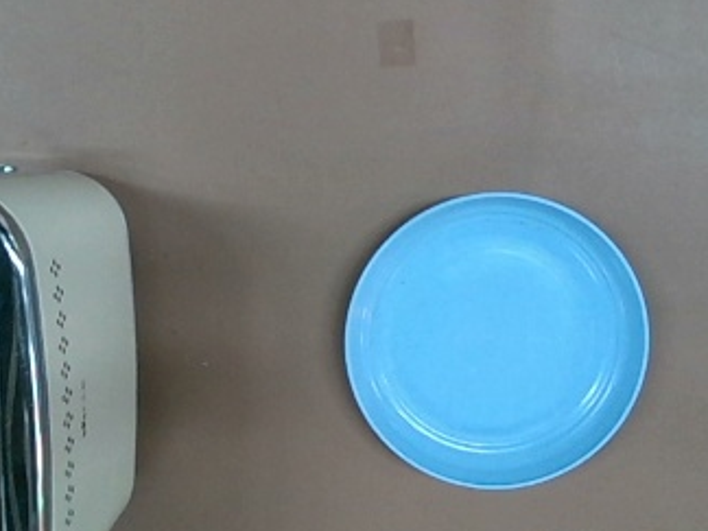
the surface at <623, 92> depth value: 55.1 centimetres
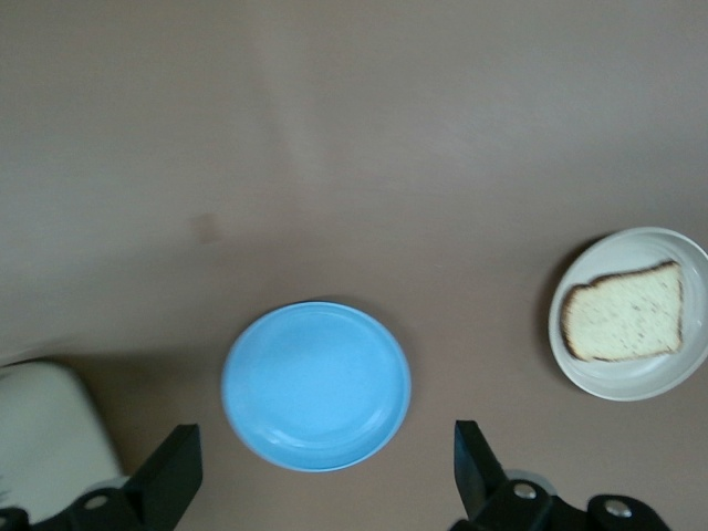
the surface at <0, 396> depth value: 37.9 centimetres
